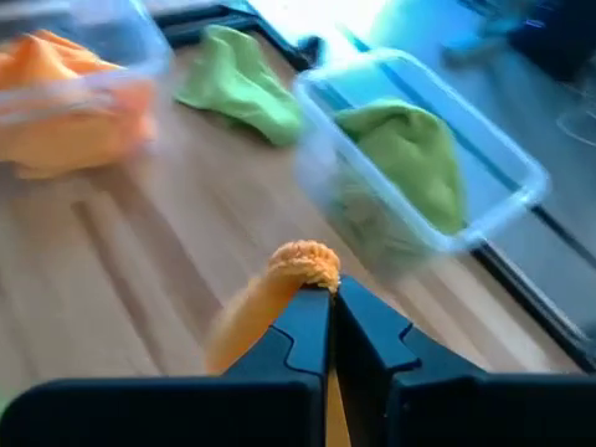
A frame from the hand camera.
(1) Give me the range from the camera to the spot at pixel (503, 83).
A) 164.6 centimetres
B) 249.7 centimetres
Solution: B
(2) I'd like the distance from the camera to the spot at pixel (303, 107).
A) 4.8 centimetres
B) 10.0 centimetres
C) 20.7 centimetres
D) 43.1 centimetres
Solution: D
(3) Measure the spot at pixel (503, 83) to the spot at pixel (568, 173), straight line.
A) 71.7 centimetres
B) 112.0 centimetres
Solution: A
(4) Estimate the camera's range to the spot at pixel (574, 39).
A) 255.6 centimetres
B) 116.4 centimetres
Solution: A
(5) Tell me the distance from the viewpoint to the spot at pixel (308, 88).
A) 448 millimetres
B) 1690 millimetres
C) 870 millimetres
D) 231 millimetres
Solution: A
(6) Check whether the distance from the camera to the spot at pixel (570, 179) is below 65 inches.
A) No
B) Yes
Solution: A
